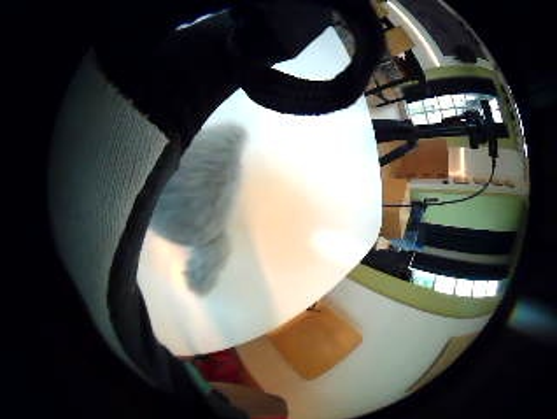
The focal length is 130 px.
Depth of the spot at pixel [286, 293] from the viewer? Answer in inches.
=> 5.6
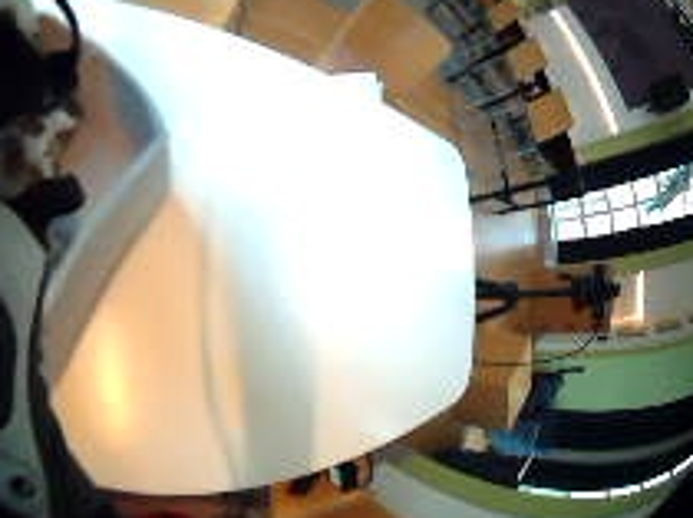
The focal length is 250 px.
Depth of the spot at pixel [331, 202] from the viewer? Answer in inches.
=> 15.6
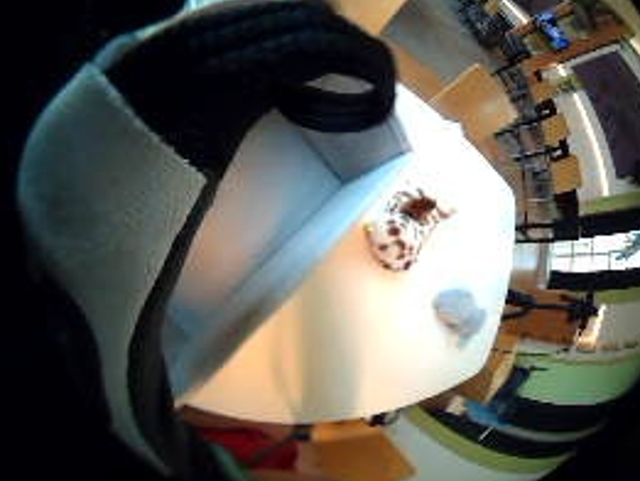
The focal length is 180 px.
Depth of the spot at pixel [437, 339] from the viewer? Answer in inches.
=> 13.1
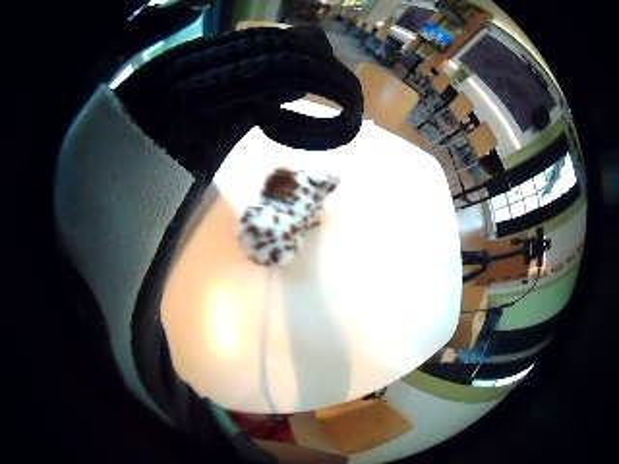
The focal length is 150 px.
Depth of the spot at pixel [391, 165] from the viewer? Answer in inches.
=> 13.4
